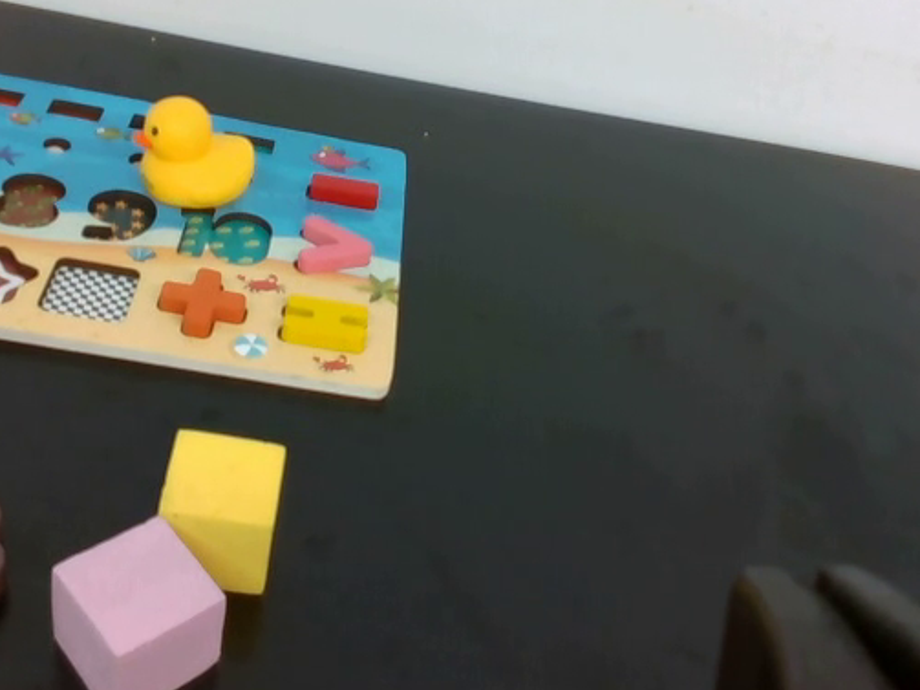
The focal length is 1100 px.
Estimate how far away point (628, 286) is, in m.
0.486
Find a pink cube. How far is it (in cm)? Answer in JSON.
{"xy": [138, 612], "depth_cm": 28.3}
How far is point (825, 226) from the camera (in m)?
0.556
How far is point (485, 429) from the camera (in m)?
0.400
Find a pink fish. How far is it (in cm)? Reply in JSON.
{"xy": [328, 156], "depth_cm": 51.4}
